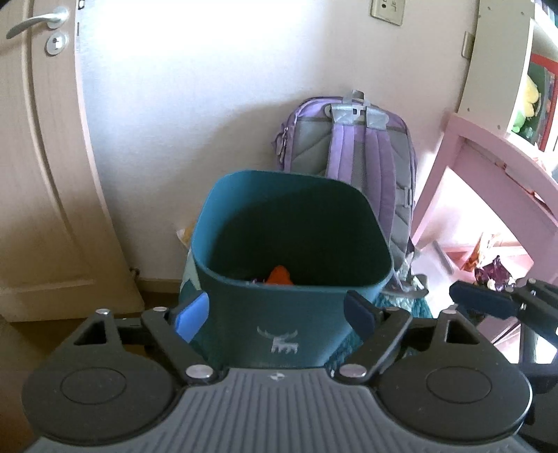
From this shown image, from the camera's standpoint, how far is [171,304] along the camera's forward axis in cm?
89.9

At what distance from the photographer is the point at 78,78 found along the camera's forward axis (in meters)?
0.347

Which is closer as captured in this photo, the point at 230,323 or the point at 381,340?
the point at 381,340

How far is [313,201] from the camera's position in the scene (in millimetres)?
414

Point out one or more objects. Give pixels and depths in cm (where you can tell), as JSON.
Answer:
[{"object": "shelf", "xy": [523, 70]}, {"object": "door", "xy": [38, 157]}, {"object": "purple backpack", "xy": [363, 153], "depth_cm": 51.7}, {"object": "teal trash bin", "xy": [279, 324], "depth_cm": 26.1}, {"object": "pink table", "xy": [488, 167], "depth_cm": 45.9}, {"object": "purple wrapper", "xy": [495, 275], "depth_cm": 71.9}]

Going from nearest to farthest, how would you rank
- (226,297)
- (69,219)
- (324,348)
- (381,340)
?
(381,340), (226,297), (324,348), (69,219)

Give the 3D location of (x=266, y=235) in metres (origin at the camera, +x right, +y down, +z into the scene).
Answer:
(-0.018, 0.008, 0.453)

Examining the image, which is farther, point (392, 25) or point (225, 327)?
point (392, 25)

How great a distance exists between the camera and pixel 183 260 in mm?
831

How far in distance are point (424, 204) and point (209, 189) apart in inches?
24.66

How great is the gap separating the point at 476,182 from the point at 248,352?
638mm

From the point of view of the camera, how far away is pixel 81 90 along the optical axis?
0.371 m

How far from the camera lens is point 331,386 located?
54 mm

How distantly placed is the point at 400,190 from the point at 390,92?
0.251m

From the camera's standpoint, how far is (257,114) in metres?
0.557

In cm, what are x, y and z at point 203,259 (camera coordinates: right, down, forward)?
(-9.2, 3.5, 31.5)

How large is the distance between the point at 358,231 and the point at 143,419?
0.358 meters

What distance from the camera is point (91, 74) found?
0.410 metres
